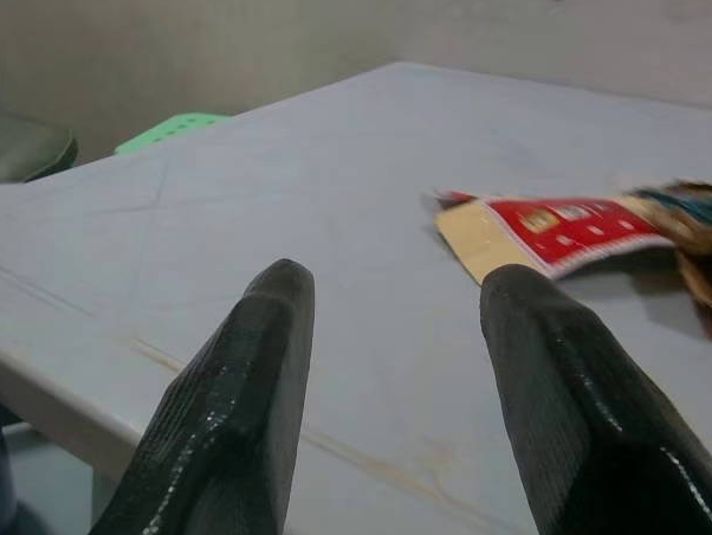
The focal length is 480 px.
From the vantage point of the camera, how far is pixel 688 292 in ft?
0.885

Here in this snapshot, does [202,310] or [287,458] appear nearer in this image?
[287,458]

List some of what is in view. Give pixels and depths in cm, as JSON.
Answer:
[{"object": "red-and-yellow wrapper", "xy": [547, 226], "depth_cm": 28.4}]

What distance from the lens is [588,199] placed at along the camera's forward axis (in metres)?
0.313

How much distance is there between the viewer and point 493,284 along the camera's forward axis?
0.321 ft

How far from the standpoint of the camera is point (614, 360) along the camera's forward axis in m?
0.065

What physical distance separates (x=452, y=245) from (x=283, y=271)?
20.7cm

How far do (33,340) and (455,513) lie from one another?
19.9 cm

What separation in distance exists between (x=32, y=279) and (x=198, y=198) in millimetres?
119

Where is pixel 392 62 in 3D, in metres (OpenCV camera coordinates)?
(0.065, -0.372, 0.859)

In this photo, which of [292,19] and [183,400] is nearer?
[183,400]

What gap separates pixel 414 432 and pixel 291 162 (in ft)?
0.904

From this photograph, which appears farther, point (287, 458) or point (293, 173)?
point (293, 173)

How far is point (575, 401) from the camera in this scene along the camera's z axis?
0.202 ft

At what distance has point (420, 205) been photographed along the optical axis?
1.155 feet

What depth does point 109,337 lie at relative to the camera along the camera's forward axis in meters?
0.225

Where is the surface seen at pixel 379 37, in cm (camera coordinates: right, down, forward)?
(4.1, -41.4, 85.0)

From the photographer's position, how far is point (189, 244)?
11.52 inches
